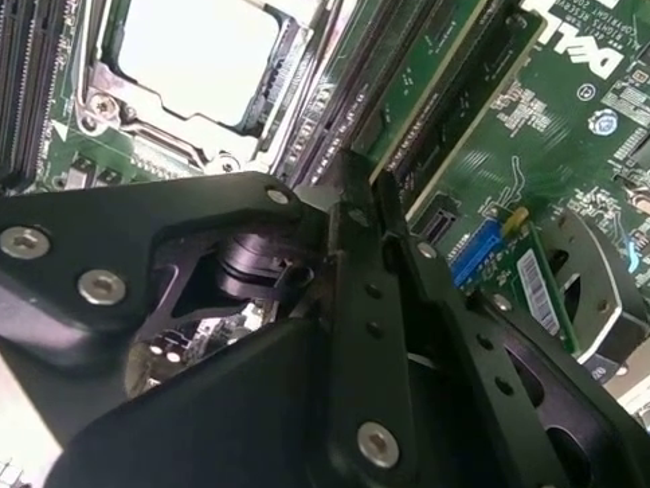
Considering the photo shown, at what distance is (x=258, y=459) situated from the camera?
66mm

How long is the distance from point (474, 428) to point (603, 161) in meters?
0.122

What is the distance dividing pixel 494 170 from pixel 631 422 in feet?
0.308

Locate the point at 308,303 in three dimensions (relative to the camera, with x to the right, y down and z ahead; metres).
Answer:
(-0.003, 0.011, 0.101)

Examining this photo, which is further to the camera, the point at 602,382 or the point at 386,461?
the point at 602,382

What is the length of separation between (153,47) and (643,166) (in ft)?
0.501

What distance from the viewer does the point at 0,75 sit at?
0.578 feet

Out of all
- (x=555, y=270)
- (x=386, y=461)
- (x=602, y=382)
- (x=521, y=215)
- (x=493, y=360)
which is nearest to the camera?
(x=386, y=461)

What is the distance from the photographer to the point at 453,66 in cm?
15.5

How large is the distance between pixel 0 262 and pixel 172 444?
3.2cm

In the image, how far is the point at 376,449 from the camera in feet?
0.215

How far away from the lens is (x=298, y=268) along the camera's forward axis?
0.389 feet

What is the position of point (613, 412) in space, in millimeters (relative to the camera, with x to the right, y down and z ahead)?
(53, 31, 100)

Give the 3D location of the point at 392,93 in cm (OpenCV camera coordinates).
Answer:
(2.1, -4.6, 16.0)

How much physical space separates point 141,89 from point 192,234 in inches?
3.73

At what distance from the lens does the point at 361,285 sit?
0.096 metres

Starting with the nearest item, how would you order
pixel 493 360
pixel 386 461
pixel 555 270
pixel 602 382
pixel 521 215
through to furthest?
pixel 386 461 < pixel 493 360 < pixel 602 382 < pixel 555 270 < pixel 521 215

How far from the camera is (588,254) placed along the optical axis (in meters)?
0.136

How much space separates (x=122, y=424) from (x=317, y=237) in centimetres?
6.7

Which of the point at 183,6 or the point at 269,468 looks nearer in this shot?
the point at 269,468

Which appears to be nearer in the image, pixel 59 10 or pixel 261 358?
pixel 261 358

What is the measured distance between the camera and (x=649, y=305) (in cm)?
19.2

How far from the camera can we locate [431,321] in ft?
0.345
